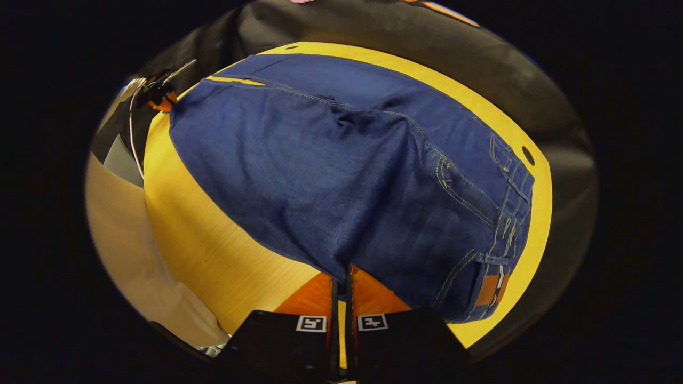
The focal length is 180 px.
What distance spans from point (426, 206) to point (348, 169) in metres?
0.09

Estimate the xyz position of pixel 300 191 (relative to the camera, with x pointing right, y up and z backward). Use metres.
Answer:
(-0.040, 0.005, -0.167)

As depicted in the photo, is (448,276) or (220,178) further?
(220,178)

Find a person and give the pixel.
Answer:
(122,240)

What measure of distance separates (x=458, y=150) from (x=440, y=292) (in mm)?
183

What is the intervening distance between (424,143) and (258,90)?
0.946 ft

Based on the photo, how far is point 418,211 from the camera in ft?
0.50

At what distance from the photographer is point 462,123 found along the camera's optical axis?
0.621ft

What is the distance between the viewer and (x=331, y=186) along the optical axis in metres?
0.17

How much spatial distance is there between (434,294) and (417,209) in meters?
0.10

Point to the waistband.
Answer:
(512, 202)

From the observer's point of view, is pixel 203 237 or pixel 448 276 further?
pixel 203 237

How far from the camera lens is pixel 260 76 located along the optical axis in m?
0.25

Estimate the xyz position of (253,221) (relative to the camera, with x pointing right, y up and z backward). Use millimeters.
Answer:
(-89, -28, -159)

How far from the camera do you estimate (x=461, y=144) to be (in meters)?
0.17

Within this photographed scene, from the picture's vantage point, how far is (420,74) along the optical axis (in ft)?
0.86

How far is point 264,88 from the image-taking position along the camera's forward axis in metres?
0.23

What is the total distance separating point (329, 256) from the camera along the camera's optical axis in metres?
0.14

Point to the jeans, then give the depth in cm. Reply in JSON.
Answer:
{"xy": [331, 186], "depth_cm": 16.5}
